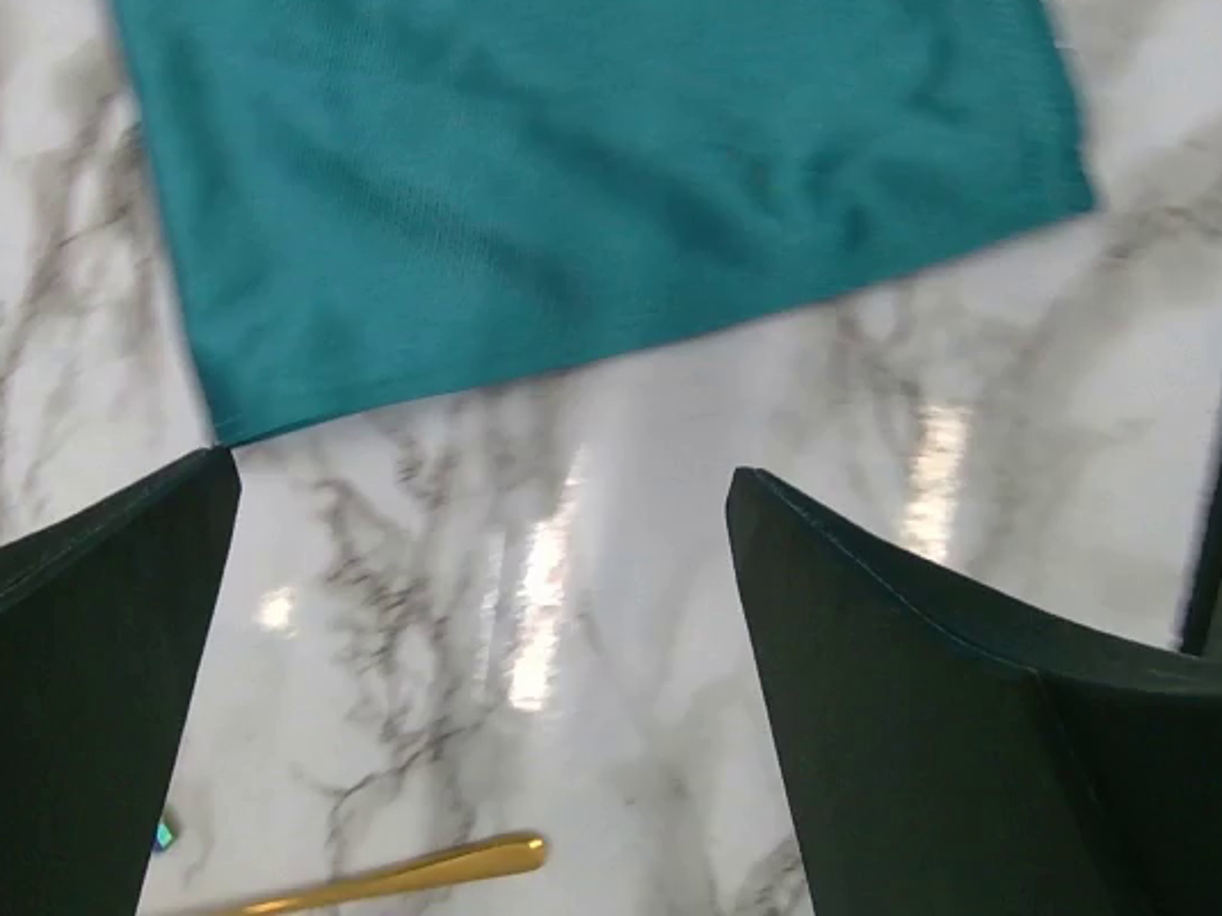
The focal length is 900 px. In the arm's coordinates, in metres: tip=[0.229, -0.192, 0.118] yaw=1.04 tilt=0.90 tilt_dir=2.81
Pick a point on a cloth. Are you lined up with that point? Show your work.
Cloth: pixel (535, 94)
Going straight down, the gripper lands at: (581, 444)
Offset right in the image: about -0.011 m
Offset up in the image: about 0.096 m
Image right, in the arm's axes = (cos(yaw), sin(yaw)) = (cos(1.04), sin(1.04)) = (0.506, 0.862)
Image up, in the arm's axes = (-sin(yaw), cos(yaw)) = (-0.862, 0.506)
Move = offset right * image right + offset up * image up = -0.011 * (0.506, 0.862) + 0.096 * (-0.862, 0.506) = (-0.088, 0.039) m
Target = tip + move = (0.229, -0.192) + (-0.088, 0.039) = (0.141, -0.153) m
Distance to move = sqrt((-0.088)^2 + 0.039^2) = 0.096 m
Lined up (within 0.02 m)? 0.096 >= 0.02, so no
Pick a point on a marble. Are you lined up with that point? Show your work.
Marble: pixel (478, 631)
Going straight down, the gripper lands at: (581, 444)
Offset right in the image: about -0.030 m
Offset up in the image: about -0.055 m
Image right, in the arm's axes = (cos(yaw), sin(yaw)) = (cos(1.04), sin(1.04)) = (0.506, 0.862)
Image up, in the arm's axes = (-sin(yaw), cos(yaw)) = (-0.862, 0.506)
Move = offset right * image right + offset up * image up = -0.030 * (0.506, 0.862) + (-0.055) * (-0.862, 0.506) = (0.032, -0.054) m
Target = tip + move = (0.229, -0.192) + (0.032, -0.054) = (0.261, -0.246) m
Distance to move = sqrt(0.032^2 + (-0.054)^2) = 0.063 m
Lined up (within 0.02 m)? 0.063 >= 0.02, so no
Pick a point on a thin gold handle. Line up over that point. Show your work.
Thin gold handle: pixel (515, 853)
Going straight down, the gripper lands at: (581, 444)
Offset right in the image: about -0.021 m
Offset up in the image: about -0.119 m
Image right, in the arm's axes = (cos(yaw), sin(yaw)) = (cos(1.04), sin(1.04)) = (0.506, 0.862)
Image up, in the arm's axes = (-sin(yaw), cos(yaw)) = (-0.862, 0.506)
Move = offset right * image right + offset up * image up = -0.021 * (0.506, 0.862) + (-0.119) * (-0.862, 0.506) = (0.092, -0.078) m
Target = tip + move = (0.229, -0.192) + (0.092, -0.078) = (0.321, -0.270) m
Distance to move = sqrt(0.092^2 + (-0.078)^2) = 0.121 m
Lined up before moving (within 0.02 m)? 0.121 >= 0.02, so no
